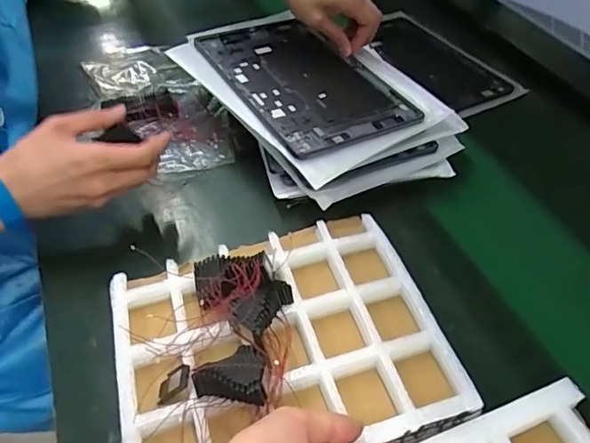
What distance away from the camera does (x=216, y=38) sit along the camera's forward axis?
2.156 feet

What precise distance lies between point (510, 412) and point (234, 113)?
0.38 metres

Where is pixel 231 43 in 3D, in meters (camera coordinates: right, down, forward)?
(-0.080, -0.224, 0.653)

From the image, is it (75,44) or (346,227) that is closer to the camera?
(346,227)

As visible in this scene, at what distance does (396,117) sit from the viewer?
1.856 ft

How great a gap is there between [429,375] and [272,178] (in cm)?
25.2

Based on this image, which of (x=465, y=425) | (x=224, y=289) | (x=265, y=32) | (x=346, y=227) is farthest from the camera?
(x=265, y=32)

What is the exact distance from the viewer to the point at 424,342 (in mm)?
415

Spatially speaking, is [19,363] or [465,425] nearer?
[465,425]

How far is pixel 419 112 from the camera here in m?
0.57

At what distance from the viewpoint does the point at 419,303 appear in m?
0.44

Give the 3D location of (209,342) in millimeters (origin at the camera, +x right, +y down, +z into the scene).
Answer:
(-68, 96, 409)

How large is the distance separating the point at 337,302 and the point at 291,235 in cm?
10.8

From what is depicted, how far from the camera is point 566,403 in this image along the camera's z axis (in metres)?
0.39

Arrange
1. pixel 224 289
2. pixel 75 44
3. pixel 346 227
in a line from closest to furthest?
pixel 224 289 < pixel 346 227 < pixel 75 44

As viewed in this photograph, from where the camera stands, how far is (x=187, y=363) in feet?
1.28

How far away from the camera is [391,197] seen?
58.8cm

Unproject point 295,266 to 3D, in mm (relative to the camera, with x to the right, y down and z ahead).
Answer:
(0, 42, 483)

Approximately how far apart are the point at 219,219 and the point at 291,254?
0.364 feet

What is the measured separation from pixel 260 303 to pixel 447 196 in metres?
0.28

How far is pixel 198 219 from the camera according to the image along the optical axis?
552 millimetres

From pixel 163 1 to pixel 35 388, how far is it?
2.190 feet

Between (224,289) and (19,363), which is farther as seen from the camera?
(19,363)
